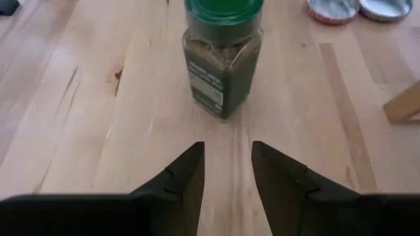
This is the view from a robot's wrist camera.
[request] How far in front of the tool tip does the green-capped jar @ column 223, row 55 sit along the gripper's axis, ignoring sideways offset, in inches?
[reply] 1.4
